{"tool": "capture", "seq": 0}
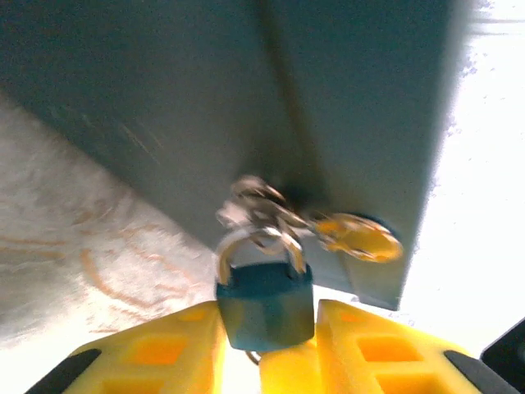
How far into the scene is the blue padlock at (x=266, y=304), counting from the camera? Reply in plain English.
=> Roughly 3.2 inches from the viewpoint.
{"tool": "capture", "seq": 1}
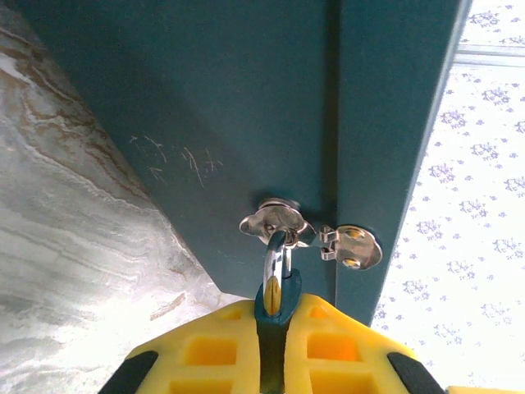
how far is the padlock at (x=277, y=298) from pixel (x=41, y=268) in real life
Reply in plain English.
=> approx 2.6 inches
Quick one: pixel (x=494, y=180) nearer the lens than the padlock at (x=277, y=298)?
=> no
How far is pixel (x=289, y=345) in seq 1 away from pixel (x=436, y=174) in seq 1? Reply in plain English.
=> Estimated: 26.2 inches.
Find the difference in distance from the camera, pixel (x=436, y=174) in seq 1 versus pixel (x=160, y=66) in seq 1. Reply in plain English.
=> 22.6 inches more distance.
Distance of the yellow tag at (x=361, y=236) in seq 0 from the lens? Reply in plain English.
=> The yellow tag at (x=361, y=236) in seq 0 sits about 3.1 inches away.
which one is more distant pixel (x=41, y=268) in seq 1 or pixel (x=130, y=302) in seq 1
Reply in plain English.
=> Pixel (x=130, y=302) in seq 1 is deeper.
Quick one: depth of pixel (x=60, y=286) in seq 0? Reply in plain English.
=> Close to 3.7 inches.
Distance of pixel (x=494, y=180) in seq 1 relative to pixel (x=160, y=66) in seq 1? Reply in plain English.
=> Around 27.7 inches, point to point.
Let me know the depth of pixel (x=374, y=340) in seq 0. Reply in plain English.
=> I'd estimate 2.7 inches.
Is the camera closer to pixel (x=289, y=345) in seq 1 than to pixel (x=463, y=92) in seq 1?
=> yes
